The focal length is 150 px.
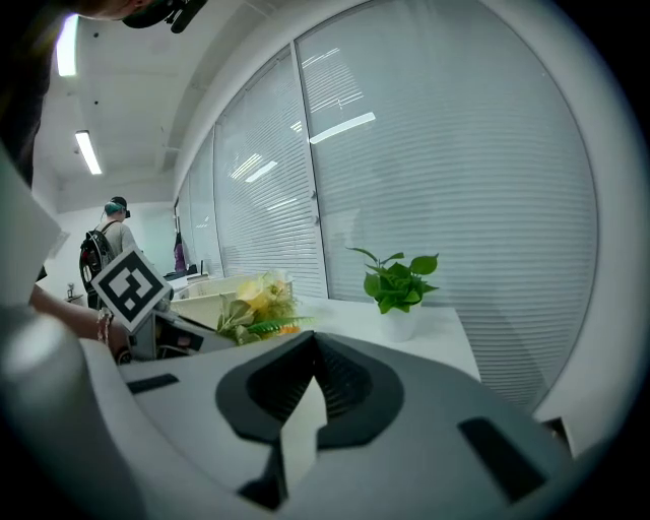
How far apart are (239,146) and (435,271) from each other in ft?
4.412

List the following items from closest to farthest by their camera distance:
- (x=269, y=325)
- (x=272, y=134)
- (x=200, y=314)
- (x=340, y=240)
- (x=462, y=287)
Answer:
1. (x=269, y=325)
2. (x=200, y=314)
3. (x=462, y=287)
4. (x=340, y=240)
5. (x=272, y=134)

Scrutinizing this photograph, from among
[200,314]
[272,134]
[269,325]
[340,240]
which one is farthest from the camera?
[272,134]

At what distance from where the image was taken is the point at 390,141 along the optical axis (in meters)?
0.414

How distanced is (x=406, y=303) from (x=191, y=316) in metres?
0.487

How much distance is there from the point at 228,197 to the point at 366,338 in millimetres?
1269

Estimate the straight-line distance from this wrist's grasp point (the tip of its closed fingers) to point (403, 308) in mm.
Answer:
211

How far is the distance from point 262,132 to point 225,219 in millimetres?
707

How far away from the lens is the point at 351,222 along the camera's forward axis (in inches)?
21.42

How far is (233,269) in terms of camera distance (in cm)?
114.5

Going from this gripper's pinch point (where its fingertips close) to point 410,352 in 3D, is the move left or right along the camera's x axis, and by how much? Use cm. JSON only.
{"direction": "right", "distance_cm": 18.8}

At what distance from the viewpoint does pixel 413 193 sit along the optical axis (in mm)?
414

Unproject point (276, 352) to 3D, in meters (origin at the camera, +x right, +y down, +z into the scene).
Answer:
(-0.024, 0.052, 0.074)

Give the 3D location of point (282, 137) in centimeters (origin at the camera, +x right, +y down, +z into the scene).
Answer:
(-19.3, -60.7, 65.1)

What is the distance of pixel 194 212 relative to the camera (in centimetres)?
165.4

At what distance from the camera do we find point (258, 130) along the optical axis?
749 millimetres

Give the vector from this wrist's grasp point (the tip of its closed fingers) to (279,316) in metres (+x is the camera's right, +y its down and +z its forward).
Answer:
(-0.057, 0.039, 0.119)

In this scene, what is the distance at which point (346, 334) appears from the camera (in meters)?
0.364

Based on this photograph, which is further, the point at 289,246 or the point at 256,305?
the point at 289,246

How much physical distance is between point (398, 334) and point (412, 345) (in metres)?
0.040

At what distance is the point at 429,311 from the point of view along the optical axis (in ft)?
1.300

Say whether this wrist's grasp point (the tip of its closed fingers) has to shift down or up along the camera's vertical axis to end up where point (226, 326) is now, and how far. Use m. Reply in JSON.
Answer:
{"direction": "down", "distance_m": 0.044}

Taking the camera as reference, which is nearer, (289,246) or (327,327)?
(327,327)

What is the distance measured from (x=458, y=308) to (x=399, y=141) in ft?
1.861

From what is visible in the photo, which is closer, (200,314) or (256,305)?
(256,305)

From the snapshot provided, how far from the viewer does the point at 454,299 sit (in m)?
0.383

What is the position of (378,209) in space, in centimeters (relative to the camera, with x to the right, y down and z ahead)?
(19.2, -16.0, 48.5)
